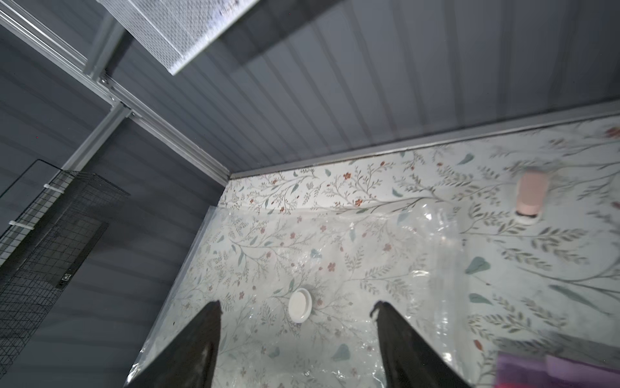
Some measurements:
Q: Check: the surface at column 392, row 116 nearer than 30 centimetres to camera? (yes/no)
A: No
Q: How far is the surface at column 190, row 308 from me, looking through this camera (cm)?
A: Roughly 57.8 centimetres.
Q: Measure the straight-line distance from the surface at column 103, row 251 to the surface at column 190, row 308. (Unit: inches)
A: Around 10.6 inches.
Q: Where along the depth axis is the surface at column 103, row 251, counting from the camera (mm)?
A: About 574 millimetres.
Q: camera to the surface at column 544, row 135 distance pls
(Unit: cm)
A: I'd estimate 31.7 centimetres.
